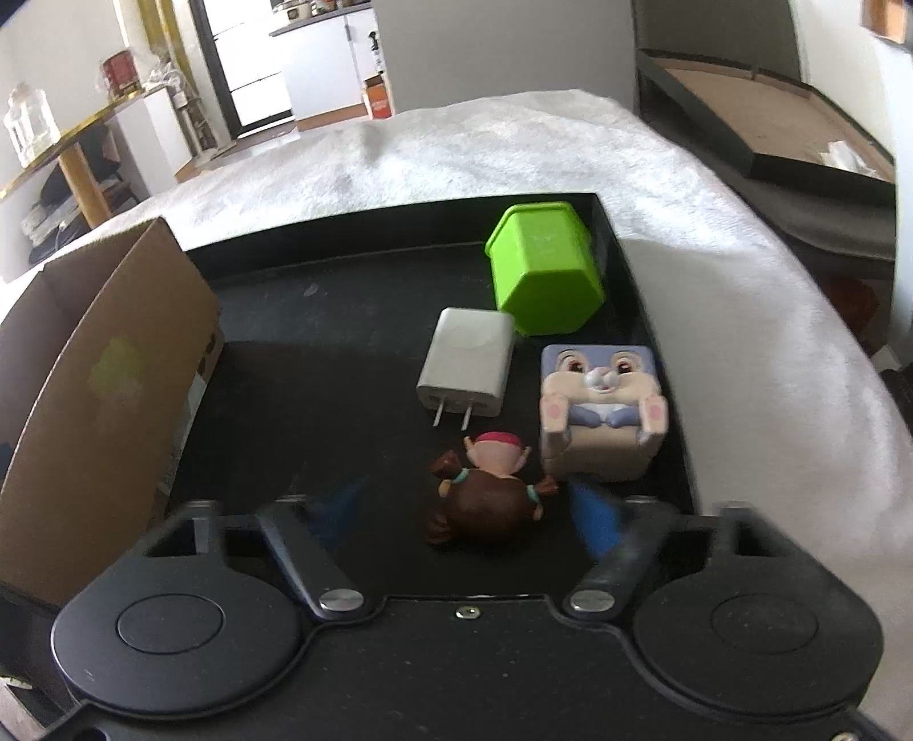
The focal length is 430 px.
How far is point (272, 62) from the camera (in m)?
2.048
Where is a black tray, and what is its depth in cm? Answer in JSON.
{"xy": [343, 354], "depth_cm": 20.2}
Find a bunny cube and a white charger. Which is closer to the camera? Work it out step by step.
Bunny cube: at (600, 399), depth ≈ 12.8 cm
White charger: at (468, 365), depth ≈ 16.7 cm
Compare the depths: 12.8 < 16.7
Closer to the camera: bunny cube
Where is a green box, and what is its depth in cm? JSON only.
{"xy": [542, 274], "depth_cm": 16.4}
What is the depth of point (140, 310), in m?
0.143
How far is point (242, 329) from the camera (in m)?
0.227
